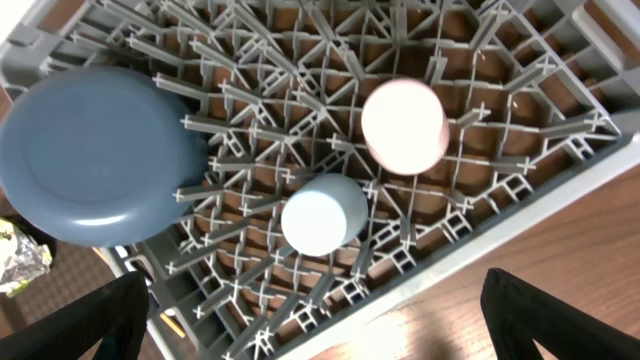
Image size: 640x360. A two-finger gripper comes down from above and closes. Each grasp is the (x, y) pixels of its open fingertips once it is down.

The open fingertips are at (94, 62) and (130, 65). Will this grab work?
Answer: No

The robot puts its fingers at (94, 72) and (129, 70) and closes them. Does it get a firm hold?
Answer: No

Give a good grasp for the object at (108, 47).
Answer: [[88, 17], [97, 71]]

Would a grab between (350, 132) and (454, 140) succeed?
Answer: Yes

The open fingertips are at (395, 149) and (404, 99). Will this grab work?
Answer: No

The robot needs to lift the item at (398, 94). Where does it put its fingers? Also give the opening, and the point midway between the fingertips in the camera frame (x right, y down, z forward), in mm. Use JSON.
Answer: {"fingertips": [[350, 129], [455, 131]], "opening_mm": 81, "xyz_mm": [67, -38, 257]}

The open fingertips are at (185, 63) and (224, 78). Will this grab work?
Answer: No

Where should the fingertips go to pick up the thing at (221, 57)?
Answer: [[204, 67], [225, 46]]

